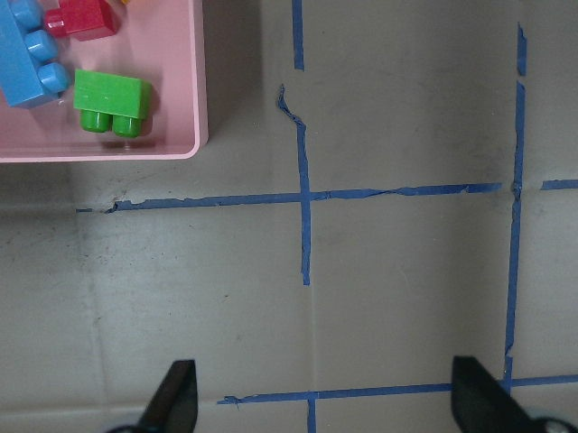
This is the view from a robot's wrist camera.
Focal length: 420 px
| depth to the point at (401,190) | 0.464 m. |
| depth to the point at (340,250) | 0.474 m. |
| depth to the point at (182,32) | 0.429 m. |
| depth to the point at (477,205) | 0.470 m. |
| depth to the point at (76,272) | 0.469 m. |
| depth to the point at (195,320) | 0.483 m. |
